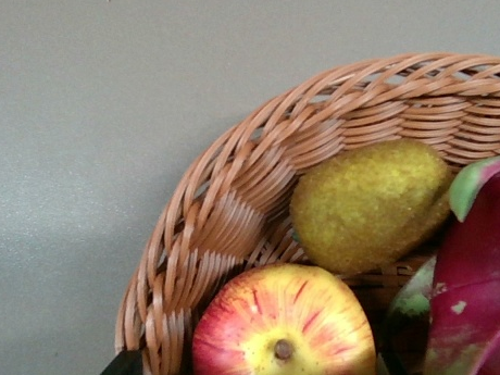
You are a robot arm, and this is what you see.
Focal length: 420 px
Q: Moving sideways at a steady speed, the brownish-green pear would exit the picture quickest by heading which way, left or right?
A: Right
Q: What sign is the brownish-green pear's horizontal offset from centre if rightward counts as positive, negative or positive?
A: Positive
